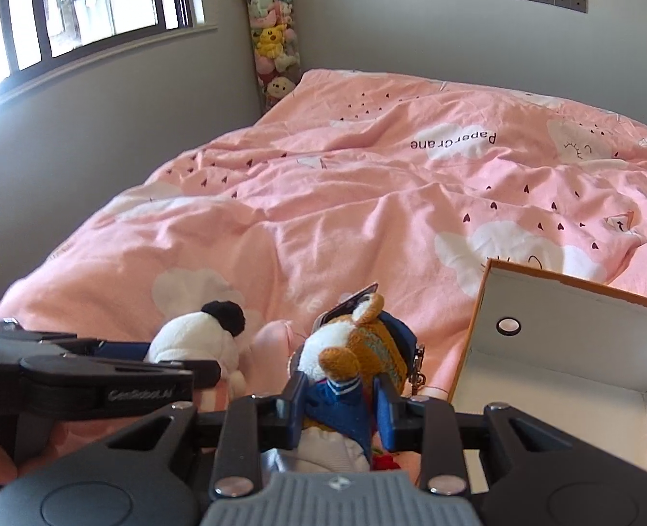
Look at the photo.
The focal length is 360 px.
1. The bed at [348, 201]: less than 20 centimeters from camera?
no
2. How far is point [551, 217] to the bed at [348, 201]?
Measured in 3D, the distance from point [551, 217] to the bed at [348, 201] is 30.4 centimeters.
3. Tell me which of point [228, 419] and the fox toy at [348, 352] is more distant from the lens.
Ranking point [228, 419] and the fox toy at [348, 352] by depth, the farther comes out as the fox toy at [348, 352].
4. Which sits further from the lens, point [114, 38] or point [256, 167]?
Of point [256, 167] and point [114, 38], the camera is farther from point [114, 38].
